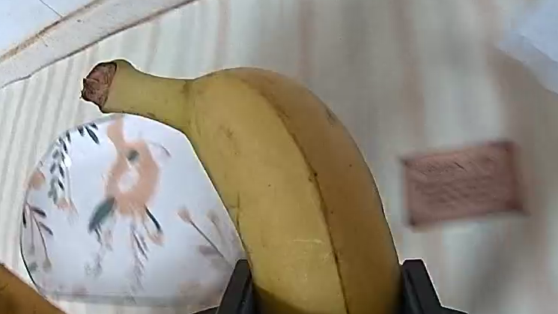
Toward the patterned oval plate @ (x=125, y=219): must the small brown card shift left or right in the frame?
left
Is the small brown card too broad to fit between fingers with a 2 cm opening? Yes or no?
Yes.
